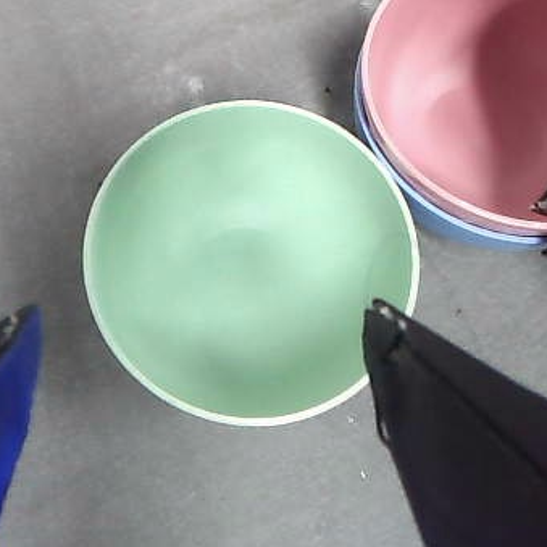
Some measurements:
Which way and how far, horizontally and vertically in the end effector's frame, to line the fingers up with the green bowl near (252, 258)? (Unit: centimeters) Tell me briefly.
You'd move 2.6 centimeters right and 10.8 centimeters down.
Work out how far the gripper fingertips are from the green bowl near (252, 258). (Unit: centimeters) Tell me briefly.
Roughly 26.7 centimeters.
